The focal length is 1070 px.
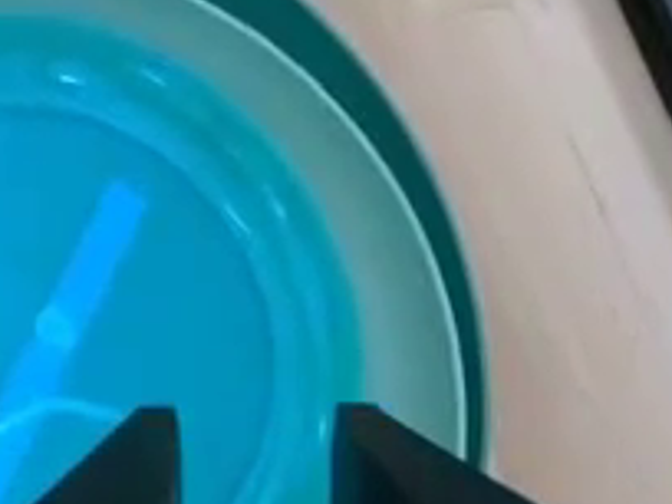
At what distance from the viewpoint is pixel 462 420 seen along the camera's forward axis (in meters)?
0.28

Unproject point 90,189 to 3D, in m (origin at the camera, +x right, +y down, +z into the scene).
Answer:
(-0.065, -0.016, 0.274)

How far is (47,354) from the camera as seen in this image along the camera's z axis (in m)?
0.25

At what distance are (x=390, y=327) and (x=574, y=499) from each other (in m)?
0.14

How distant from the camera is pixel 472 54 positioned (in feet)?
1.43

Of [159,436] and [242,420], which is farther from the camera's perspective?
[242,420]

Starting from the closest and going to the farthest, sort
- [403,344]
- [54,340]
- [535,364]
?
[54,340] → [403,344] → [535,364]

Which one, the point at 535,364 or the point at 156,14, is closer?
the point at 156,14

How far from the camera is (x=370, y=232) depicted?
0.29 m

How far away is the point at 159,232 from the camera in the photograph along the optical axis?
281mm

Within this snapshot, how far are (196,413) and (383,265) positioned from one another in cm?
6.6

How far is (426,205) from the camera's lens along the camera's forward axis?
1.094 feet

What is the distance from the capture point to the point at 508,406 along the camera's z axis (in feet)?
1.26

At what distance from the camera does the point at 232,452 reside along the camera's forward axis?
263 millimetres

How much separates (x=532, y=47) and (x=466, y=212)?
9.1 centimetres

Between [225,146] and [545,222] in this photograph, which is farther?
[545,222]

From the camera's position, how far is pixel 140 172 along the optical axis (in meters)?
0.28

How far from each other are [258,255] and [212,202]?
0.063 feet

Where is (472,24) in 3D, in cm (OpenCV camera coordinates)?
(5.1, -9.0, 44.1)

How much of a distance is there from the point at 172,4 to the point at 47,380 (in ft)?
0.35

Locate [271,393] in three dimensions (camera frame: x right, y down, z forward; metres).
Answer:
(-0.018, 0.037, 0.276)

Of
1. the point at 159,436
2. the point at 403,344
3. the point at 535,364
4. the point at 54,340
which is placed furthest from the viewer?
the point at 535,364

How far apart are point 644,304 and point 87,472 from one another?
1.243 feet
